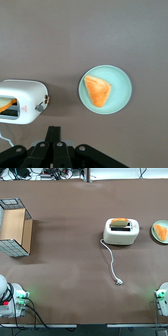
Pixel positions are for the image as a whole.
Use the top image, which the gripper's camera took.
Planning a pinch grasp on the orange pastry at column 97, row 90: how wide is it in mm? The breadth of the orange pastry at column 97, row 90 is about 102 millimeters.
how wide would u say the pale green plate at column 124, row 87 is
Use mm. Edge to edge, the pale green plate at column 124, row 87 spans 207 millimeters.
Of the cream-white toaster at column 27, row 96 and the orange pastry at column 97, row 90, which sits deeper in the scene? Measured from the camera, the farther of the cream-white toaster at column 27, row 96 and the orange pastry at column 97, row 90 is the orange pastry.
